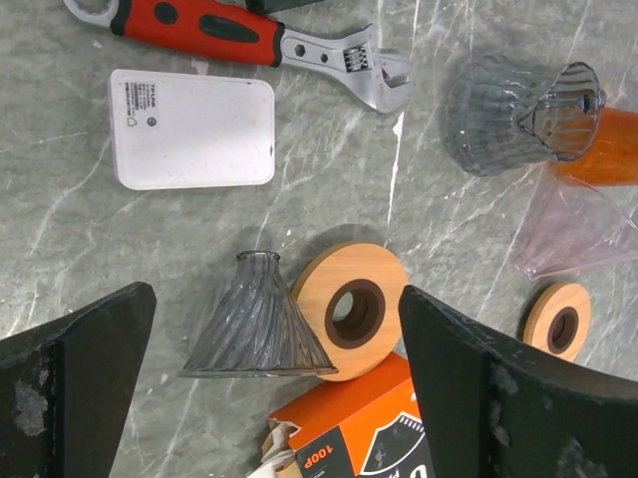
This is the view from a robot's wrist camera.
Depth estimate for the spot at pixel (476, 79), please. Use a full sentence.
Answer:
The range from the camera to the spot at pixel (476, 79) is 0.390 meters.
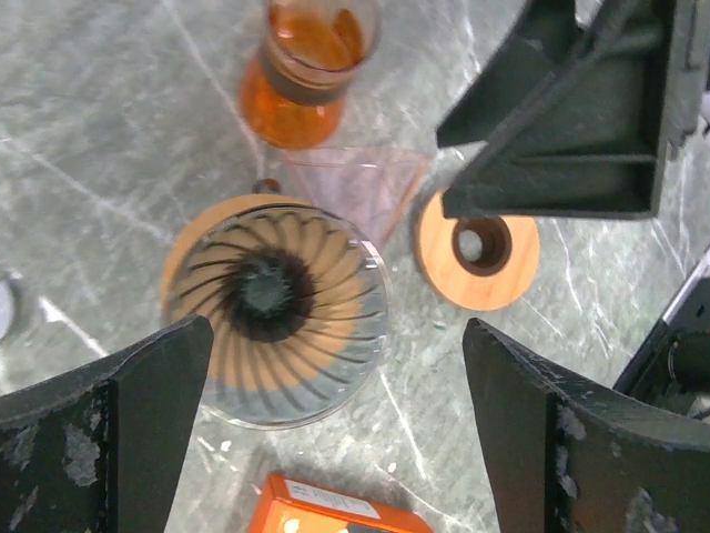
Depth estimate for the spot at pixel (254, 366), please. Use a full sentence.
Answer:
The range from the camera to the spot at pixel (254, 366) is 0.268 meters.
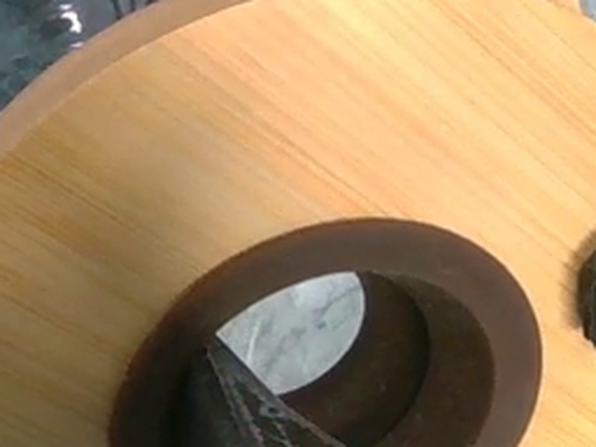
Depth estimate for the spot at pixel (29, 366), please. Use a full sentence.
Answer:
The range from the camera to the spot at pixel (29, 366) is 0.122 meters.
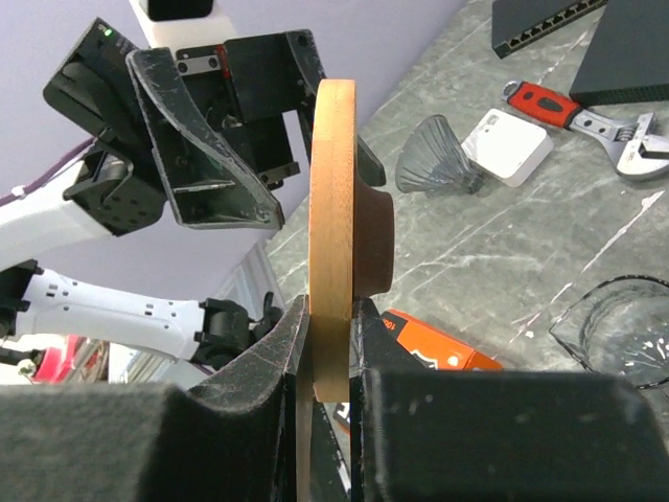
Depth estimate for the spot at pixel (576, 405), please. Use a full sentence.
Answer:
The range from the camera to the spot at pixel (576, 405) is 0.031 meters.
